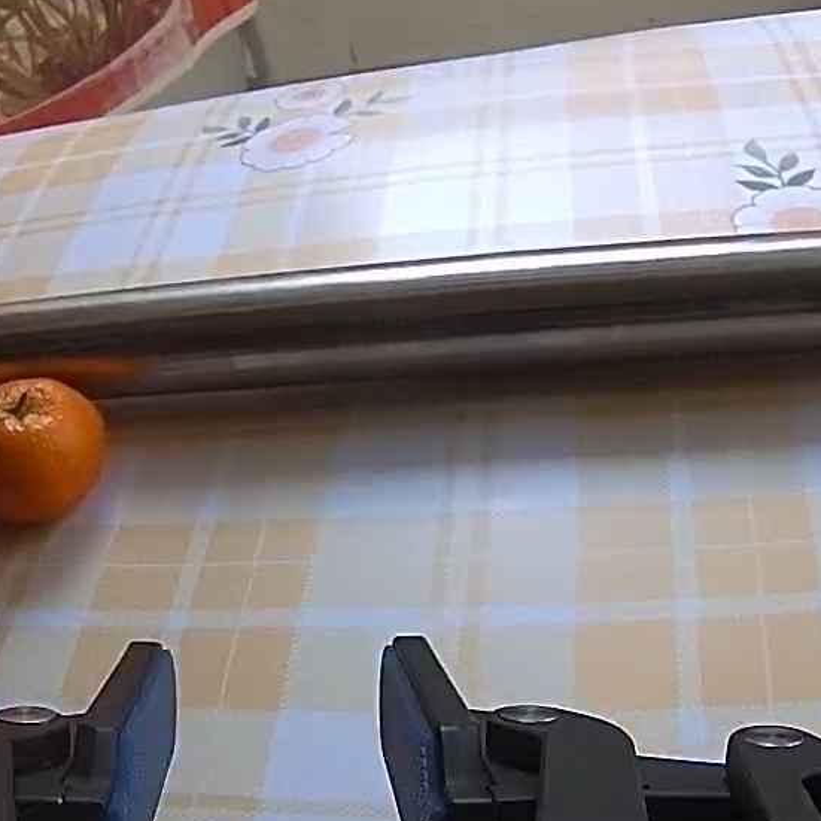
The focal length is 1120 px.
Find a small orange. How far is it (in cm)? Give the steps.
Position in the image: (39, 462)
Edge pixels: (18, 523), (55, 381)
Span in pixels = √((55 - 18)² + (523 - 381)²) = 147 px
Real span ≈ 3.5 cm
Distance from the camera = focal length · real span / span in pixels = 1120 · 3.5 / 147 = 26.7 cm
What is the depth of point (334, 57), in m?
1.385
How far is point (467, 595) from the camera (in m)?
0.220
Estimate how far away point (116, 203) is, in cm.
37.4
